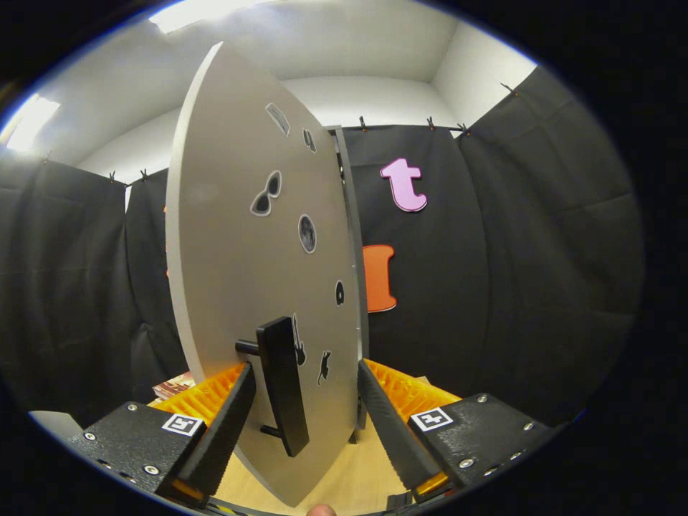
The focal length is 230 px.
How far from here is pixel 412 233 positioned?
891 millimetres

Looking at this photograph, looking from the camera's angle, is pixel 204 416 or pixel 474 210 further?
pixel 474 210

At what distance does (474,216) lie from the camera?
0.863 m

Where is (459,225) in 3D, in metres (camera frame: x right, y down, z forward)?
(0.474, -0.153, 0.871)

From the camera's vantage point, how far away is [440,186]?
34.70 inches

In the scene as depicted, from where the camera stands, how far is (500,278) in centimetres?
79.1

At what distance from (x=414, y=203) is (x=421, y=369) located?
0.789 meters

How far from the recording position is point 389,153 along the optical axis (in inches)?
35.70

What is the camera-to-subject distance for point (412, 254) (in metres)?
0.890

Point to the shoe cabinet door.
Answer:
(241, 244)

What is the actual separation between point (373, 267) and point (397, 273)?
0.317ft

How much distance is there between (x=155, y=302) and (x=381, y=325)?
1.030 m

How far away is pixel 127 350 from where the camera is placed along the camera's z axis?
656 millimetres

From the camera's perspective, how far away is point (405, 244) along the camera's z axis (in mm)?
892

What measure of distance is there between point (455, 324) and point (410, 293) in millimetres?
256

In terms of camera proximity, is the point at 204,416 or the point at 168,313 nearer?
the point at 204,416

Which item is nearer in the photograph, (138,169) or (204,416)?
(204,416)

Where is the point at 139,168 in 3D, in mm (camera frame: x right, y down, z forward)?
(-1251, -689, 953)
